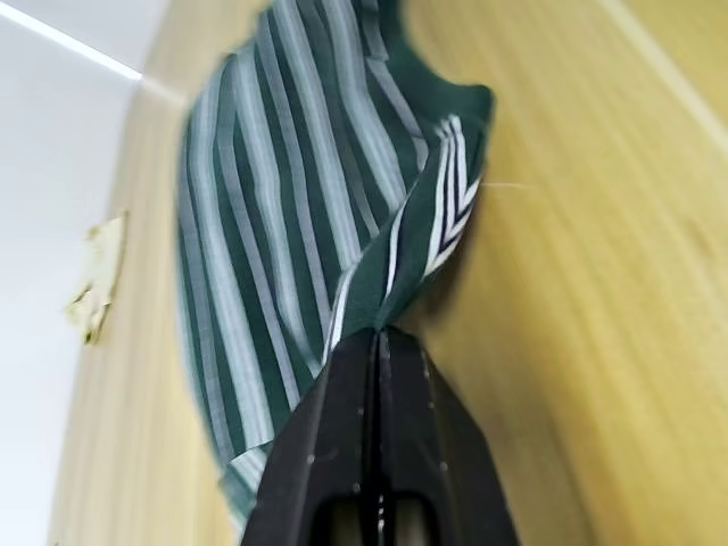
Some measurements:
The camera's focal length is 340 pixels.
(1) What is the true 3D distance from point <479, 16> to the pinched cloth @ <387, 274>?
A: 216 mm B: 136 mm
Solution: B
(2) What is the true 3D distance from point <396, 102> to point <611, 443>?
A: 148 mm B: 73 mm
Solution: A
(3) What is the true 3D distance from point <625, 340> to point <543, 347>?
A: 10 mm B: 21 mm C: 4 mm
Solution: B
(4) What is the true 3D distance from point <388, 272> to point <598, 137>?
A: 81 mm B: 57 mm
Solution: A
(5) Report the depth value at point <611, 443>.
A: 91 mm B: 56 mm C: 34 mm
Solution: A
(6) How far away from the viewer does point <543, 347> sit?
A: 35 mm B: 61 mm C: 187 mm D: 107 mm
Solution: D
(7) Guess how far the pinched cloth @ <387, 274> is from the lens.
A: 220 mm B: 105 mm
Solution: B
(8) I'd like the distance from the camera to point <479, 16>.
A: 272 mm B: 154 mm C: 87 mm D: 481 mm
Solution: B
